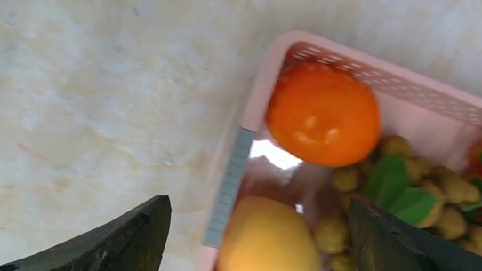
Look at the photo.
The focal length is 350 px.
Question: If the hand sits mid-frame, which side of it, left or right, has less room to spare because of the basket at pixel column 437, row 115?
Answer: right

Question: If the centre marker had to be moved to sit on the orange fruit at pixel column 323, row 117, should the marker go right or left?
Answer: right

